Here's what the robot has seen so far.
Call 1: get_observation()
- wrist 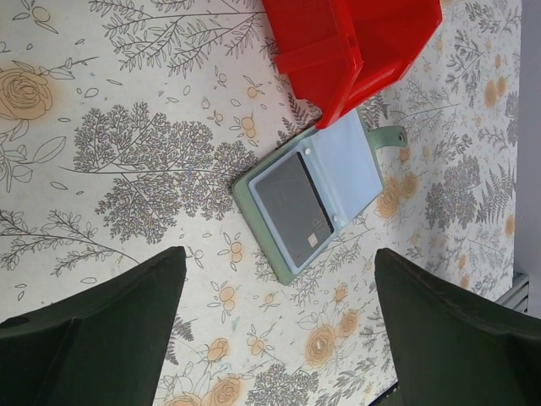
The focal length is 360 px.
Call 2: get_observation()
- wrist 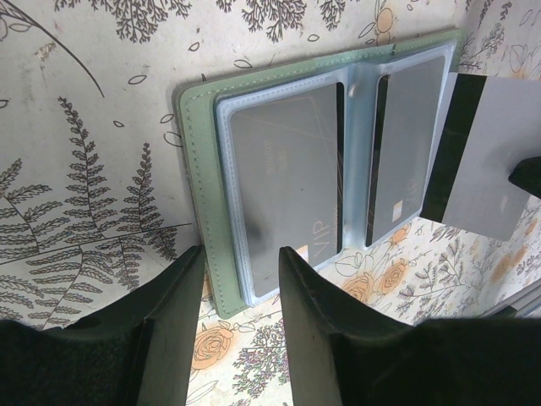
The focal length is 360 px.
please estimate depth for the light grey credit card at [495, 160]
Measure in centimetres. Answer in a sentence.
The light grey credit card at [495, 160] sits 19.4 cm from the camera.

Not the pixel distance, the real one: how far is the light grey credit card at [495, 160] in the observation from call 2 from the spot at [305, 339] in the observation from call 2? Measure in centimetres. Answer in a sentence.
Between the light grey credit card at [495, 160] in the observation from call 2 and the spot at [305, 339] in the observation from call 2, the distance is 16.2 cm.

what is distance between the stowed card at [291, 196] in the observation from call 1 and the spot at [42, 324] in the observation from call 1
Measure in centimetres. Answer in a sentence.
The estimated distance from the spot at [42, 324] in the observation from call 1 to the stowed card at [291, 196] in the observation from call 1 is 23.8 cm.

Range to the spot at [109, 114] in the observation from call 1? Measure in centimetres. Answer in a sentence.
Looking through the camera, the spot at [109, 114] in the observation from call 1 is about 22.3 cm away.

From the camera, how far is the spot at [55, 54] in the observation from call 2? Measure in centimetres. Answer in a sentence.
In camera coordinates, the spot at [55, 54] in the observation from call 2 has a depth of 9.3 cm.

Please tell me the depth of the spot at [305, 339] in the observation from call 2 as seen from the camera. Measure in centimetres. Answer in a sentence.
Judging by eye, the spot at [305, 339] in the observation from call 2 is 8.5 cm from the camera.

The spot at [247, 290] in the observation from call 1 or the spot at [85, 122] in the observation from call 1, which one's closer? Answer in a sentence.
Comparing how far the spot at [85, 122] in the observation from call 1 and the spot at [247, 290] in the observation from call 1 are from the camera, the nearer is the spot at [85, 122] in the observation from call 1.

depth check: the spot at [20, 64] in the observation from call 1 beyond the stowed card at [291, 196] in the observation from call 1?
no

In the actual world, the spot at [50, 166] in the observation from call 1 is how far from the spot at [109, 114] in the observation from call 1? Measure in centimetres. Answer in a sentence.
The spot at [50, 166] in the observation from call 1 and the spot at [109, 114] in the observation from call 1 sit about 4.5 cm from each other.

